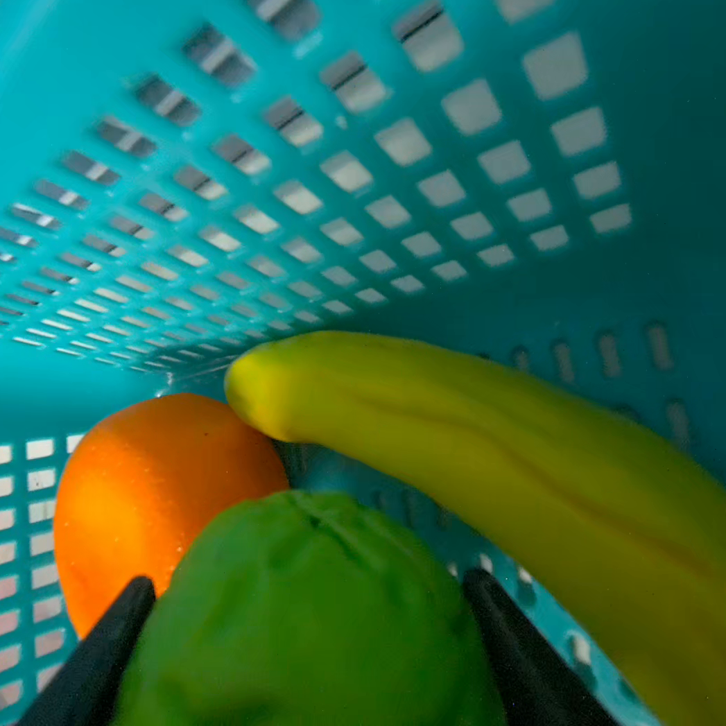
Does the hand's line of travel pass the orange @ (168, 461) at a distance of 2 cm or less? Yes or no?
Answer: No
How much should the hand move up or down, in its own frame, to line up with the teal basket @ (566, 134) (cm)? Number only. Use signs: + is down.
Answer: -8.0
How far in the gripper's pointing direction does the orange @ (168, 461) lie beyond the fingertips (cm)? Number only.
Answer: 3.8
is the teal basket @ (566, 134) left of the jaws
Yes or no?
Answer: No
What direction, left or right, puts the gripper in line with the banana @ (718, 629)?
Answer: right
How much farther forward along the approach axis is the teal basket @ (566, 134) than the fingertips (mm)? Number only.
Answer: 15
